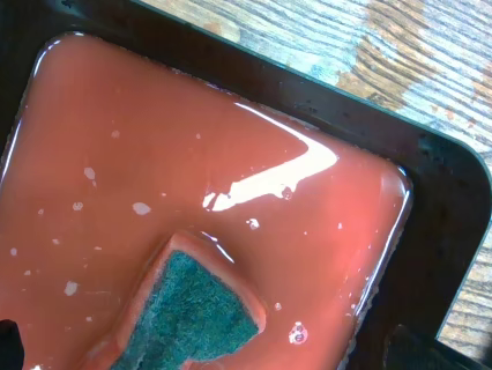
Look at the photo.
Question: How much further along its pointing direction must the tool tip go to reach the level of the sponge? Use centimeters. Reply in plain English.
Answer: Approximately 3.8 centimetres.

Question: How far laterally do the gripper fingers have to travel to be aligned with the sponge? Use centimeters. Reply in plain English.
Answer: 0.3 centimetres left, approximately.

